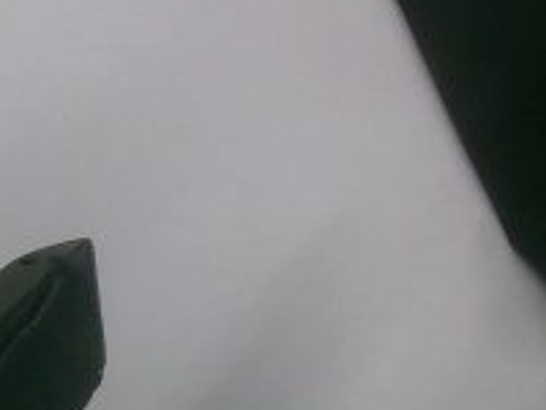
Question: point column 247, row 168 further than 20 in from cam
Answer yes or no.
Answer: No

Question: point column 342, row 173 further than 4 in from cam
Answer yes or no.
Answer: Yes

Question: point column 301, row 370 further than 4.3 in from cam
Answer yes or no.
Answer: Yes

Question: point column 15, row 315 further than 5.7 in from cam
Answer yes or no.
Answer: No

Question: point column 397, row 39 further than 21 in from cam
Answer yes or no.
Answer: No

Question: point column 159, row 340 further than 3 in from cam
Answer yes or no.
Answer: Yes

